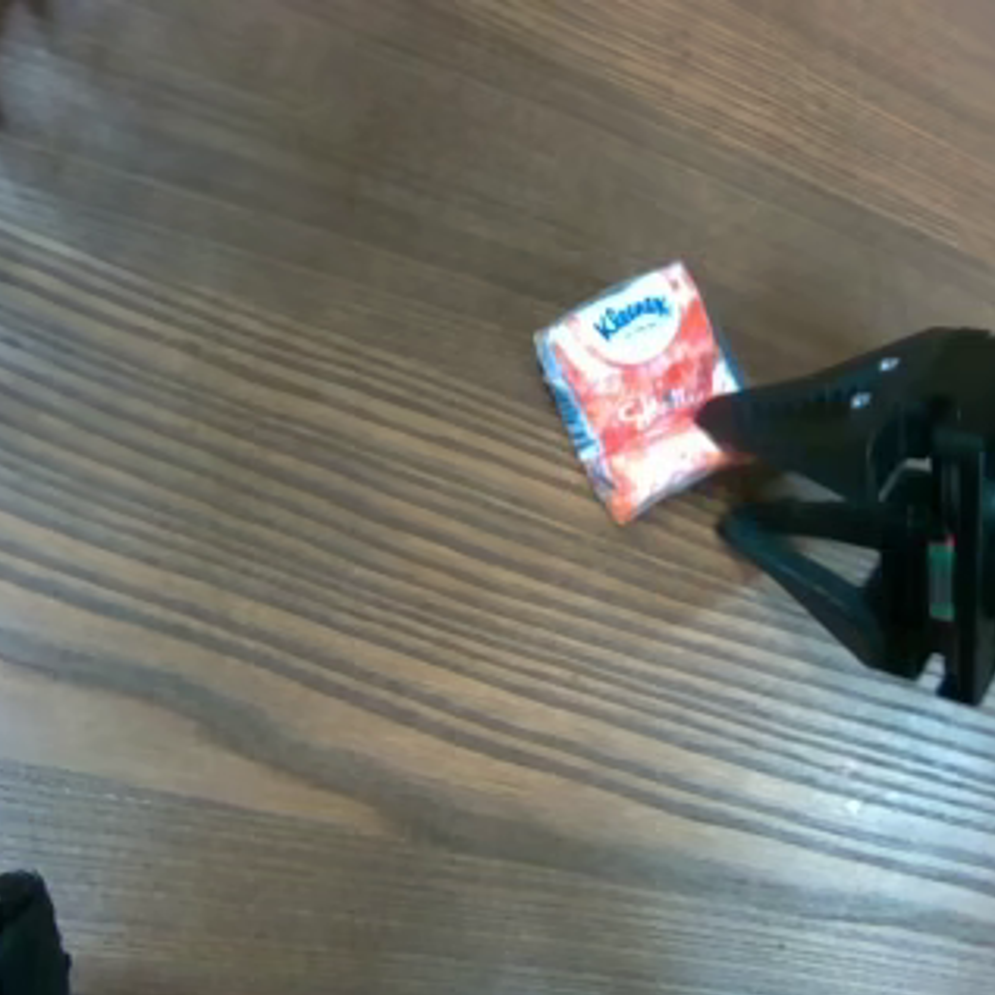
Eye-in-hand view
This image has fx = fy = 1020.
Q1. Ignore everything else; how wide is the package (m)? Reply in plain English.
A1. The real-world width of the package is close to 0.057 m.

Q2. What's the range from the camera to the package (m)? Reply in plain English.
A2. The package sits 0.328 m from the camera.

